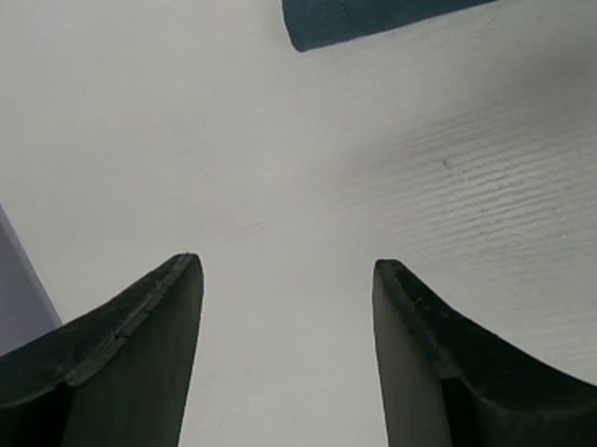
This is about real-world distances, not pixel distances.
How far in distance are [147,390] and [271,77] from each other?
157 mm

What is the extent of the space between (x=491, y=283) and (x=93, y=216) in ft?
0.60

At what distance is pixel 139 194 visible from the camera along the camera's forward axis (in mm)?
286

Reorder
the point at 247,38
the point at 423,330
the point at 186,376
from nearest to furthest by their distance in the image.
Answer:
the point at 423,330 < the point at 186,376 < the point at 247,38

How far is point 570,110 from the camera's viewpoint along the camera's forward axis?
0.20 meters

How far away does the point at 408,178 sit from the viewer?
0.23 metres

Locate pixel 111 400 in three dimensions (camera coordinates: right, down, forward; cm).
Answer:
(-2.5, 2.4, 8.7)

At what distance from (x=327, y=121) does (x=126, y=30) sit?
9.1 centimetres

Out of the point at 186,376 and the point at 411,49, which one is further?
the point at 411,49

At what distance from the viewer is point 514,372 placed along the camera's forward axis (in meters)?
0.08

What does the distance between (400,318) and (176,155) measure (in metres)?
0.18

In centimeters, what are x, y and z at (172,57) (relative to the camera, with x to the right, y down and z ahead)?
(-5.0, -6.6, 25.1)

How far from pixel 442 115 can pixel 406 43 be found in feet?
0.09

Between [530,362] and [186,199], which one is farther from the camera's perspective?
[186,199]

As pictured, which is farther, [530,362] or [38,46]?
[38,46]

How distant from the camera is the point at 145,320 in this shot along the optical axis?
0.342ft

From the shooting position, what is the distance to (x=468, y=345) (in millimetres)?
90

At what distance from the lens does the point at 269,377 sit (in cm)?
30.2

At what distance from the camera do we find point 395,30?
0.21 meters

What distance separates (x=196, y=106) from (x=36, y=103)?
84 millimetres

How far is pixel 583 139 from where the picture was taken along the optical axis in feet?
0.67

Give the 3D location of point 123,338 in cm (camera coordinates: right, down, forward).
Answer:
(-2.6, 1.7, 9.5)

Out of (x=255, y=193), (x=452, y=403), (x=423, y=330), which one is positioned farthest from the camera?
(x=255, y=193)
